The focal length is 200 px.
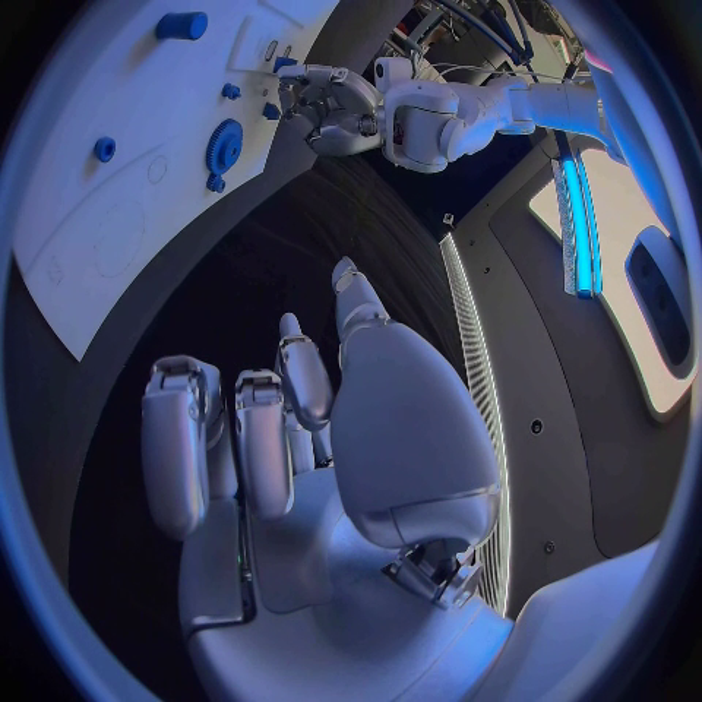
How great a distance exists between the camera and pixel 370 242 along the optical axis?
4.211ft

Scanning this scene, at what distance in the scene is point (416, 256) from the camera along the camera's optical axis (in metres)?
1.72

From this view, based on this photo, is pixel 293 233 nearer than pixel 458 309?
Yes

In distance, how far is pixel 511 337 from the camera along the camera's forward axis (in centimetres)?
122.8

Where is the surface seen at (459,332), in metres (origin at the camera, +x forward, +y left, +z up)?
(1.740, -1.123, 0.144)

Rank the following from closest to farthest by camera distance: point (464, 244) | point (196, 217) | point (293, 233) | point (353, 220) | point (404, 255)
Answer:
point (196, 217) → point (293, 233) → point (353, 220) → point (404, 255) → point (464, 244)

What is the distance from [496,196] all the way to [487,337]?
1.60 meters

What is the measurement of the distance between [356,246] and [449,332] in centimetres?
103.8

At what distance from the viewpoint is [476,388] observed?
4.531 ft

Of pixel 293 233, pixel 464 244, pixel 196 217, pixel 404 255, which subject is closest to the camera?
pixel 196 217

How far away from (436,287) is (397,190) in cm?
133.8

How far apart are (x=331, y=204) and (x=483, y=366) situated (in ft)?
5.00

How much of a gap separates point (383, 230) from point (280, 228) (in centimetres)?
99.1

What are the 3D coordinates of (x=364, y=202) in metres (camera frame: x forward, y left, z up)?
(1.498, -0.168, 1.013)

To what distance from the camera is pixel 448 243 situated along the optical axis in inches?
93.63

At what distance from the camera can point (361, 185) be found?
1.64m

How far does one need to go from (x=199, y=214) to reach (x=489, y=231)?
100.60 inches

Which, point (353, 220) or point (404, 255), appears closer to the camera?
point (353, 220)

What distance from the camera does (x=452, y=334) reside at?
5.353 feet

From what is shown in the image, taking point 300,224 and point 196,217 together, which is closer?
point 196,217

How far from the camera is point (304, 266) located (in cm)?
83.5

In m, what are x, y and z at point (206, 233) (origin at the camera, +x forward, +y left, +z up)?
(0.265, 0.235, 0.161)

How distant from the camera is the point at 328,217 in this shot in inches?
42.89
